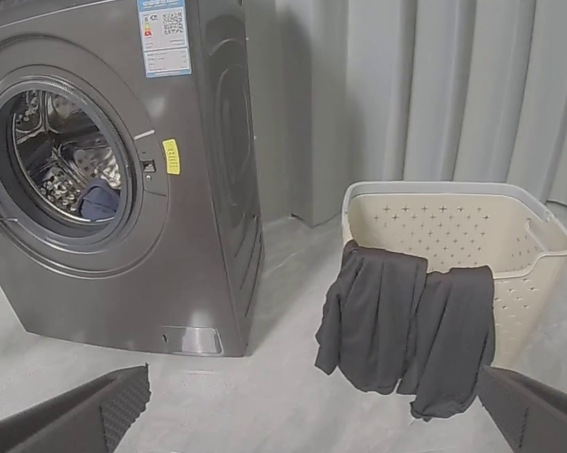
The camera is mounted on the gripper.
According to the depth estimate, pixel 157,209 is 0.583 meters from the camera.
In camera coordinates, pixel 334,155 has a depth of 1.127 meters.
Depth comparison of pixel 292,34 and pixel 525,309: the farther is pixel 292,34.
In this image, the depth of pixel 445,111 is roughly 0.985 meters.
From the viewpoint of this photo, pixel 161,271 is 0.651 meters away.
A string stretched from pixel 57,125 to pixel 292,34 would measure 0.693 meters.
